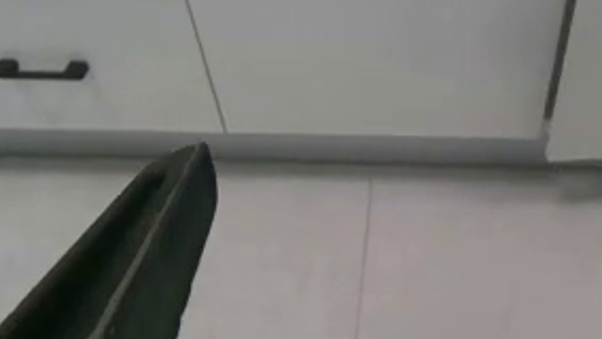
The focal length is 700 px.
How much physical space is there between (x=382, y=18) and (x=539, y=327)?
397 mm

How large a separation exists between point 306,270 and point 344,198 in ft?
0.39

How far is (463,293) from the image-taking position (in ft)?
2.68

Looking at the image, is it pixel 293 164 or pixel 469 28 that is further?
pixel 293 164

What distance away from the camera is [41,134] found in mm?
991

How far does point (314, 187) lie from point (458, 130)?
22.1 cm

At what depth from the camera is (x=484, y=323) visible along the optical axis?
78.8cm

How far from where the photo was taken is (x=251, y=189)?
964 mm

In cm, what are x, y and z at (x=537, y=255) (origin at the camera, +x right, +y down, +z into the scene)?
(29.7, 10.9, 83.9)

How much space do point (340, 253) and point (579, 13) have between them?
40.7 centimetres

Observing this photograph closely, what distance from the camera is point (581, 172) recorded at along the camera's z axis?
3.009ft

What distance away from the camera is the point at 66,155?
1039 mm

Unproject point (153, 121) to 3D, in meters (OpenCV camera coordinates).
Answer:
(-0.176, -0.057, 0.892)

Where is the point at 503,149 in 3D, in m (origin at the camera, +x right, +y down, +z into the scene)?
(0.274, -0.028, 0.915)

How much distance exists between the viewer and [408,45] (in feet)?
2.47

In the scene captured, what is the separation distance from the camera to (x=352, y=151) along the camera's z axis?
955 mm

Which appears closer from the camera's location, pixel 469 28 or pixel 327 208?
pixel 469 28

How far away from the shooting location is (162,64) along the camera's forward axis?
0.82m

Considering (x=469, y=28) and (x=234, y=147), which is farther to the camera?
(x=234, y=147)

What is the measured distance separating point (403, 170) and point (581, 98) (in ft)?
0.89

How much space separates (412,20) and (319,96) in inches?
6.06
